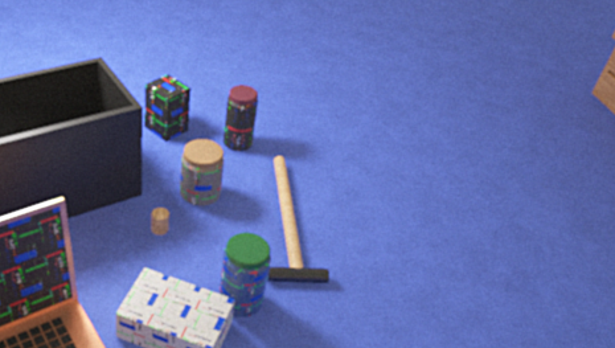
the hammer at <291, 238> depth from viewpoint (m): 1.28
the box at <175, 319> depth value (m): 1.05
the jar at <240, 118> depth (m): 1.43
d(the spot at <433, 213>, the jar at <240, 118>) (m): 0.45
